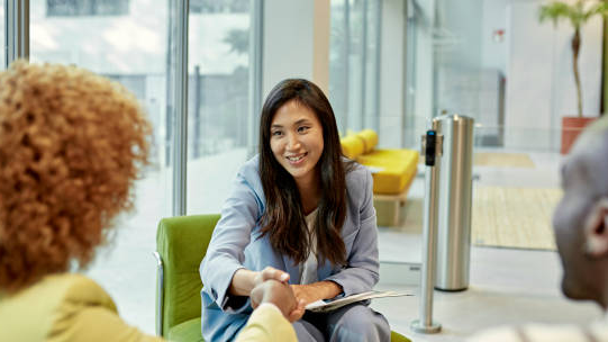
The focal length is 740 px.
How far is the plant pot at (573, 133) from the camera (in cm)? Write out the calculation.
Opposite edges: (593, 116), (562, 154)
Real size ≈ 40.5 cm
Size in the image = sqrt((593 - 562)^2 + (154 - 116)^2) = 49 px
Distance = focal length * real size / size in the image = 740 * 40.5 / 49 = 611.6 cm
